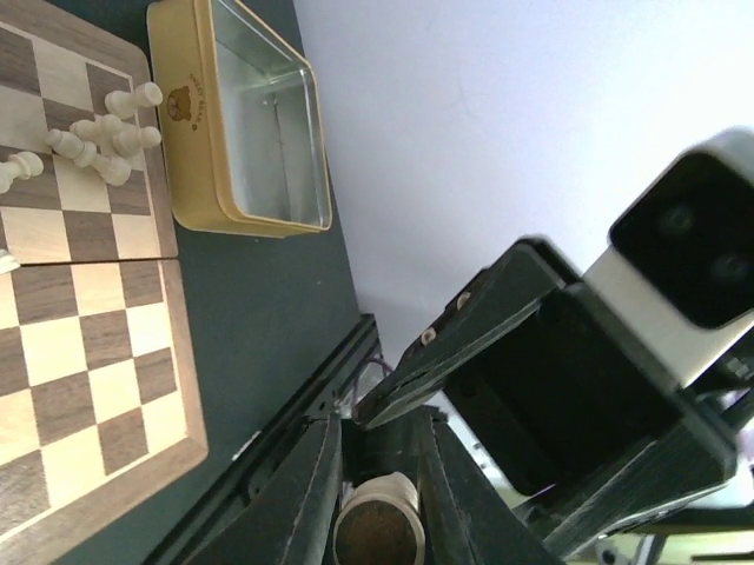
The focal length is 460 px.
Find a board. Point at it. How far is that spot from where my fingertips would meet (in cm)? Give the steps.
Where the fingertips would meet: pixel (381, 445), depth ~ 9.6 cm
Board: pixel (100, 394), depth ~ 25.4 cm
Forward = object depth - fingertip depth = 25.4 - 9.6 = 15.8 cm
Right of the fingertips ~ -15.5 cm
Down from the fingertips ~ 2.8 cm
Straight-line distance = sqrt(forward**2 + right**2 + down**2) = sqrt(15.8**2 + (-15.5)**2 + 2.8**2) = 22.3 cm
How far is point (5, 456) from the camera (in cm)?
20.6
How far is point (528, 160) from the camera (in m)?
0.637
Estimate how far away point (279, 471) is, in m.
0.069
